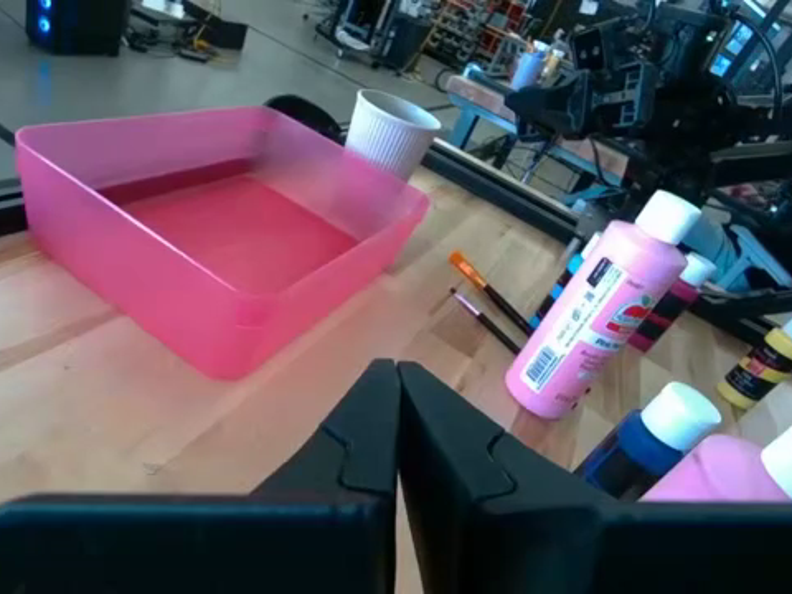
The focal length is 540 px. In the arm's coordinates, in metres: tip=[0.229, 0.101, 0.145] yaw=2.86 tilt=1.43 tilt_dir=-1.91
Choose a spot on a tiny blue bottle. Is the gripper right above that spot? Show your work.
Tiny blue bottle: at (662, 429)
Where the gripper would land: below the image
Offset right in the image ≈ 0.171 m
Offset up in the image ≈ 0.108 m
Image right, in the arm's axes = (cos(yaw), sin(yaw)) = (cos(2.86), sin(2.86)) = (-0.961, 0.278)
Image up, in the arm's axes = (-sin(yaw), cos(yaw)) = (-0.278, -0.961)
Move = offset right × image right + offset up × image up = 0.171 × (-0.961, 0.278) + 0.108 × (-0.278, -0.961) = (-0.194, -0.056) m
Target = tip + move = (0.229, 0.101) + (-0.194, -0.056) = (0.035, 0.045) m
Length of the move = √((-0.194)² + (-0.056)²) = 0.202 m
Lined up (within 0.02 m)? 0.202 ≥ 0.02, so no
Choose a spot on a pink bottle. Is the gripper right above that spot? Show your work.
Pink bottle: at (632, 266)
Where the gripper would land: below the image
Offset right in the image ≈ 0.169 m
Offset up in the image ≈ 0.197 m
Image right, in the arm's axes = (cos(yaw), sin(yaw)) = (cos(2.86), sin(2.86)) = (-0.961, 0.278)
Image up, in the arm's axes = (-sin(yaw), cos(yaw)) = (-0.278, -0.961)
Move = offset right × image right + offset up × image up = 0.169 × (-0.961, 0.278) + 0.197 × (-0.278, -0.961) = (-0.217, -0.142) m
Target = tip + move = (0.229, 0.101) + (-0.217, -0.142) = (0.012, -0.041) m
Length of the move = √((-0.217)² + (-0.142)²) = 0.259 m
Lined up (within 0.02 m)? 0.259 ≥ 0.02, so no
